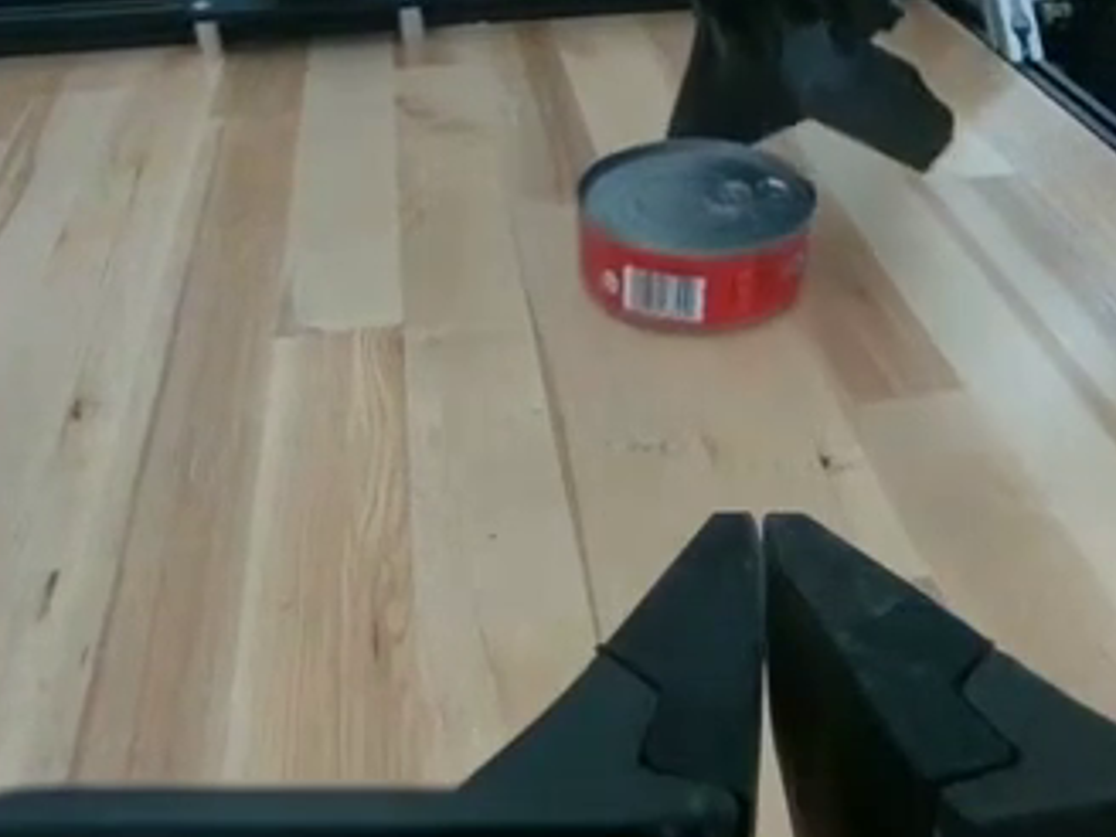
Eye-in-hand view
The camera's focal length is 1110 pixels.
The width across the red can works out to 7.5 centimeters.
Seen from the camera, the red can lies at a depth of 37.9 centimeters.
